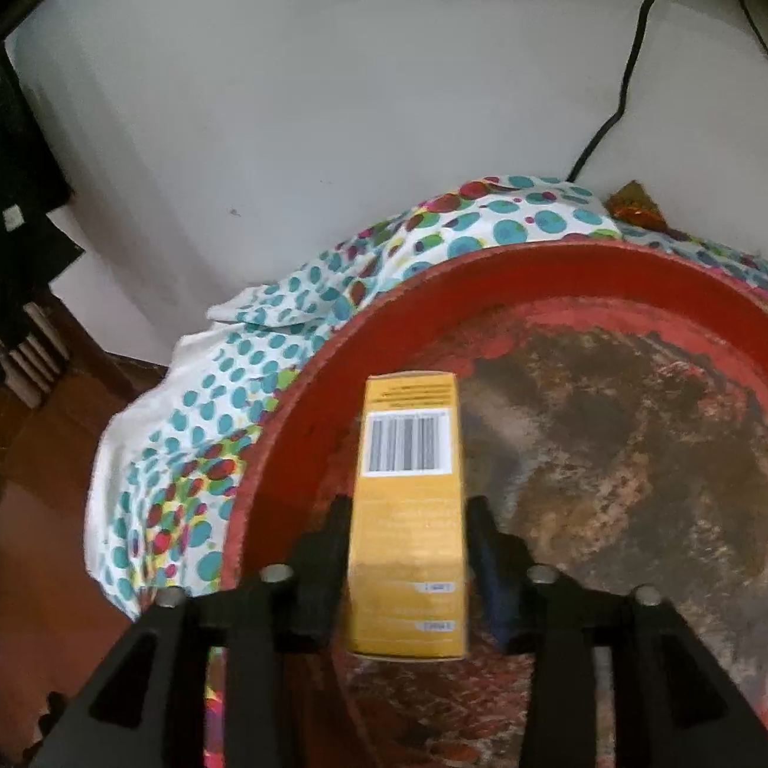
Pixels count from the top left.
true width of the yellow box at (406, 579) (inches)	1.1
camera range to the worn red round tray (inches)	5.8
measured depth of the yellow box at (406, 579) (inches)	3.2
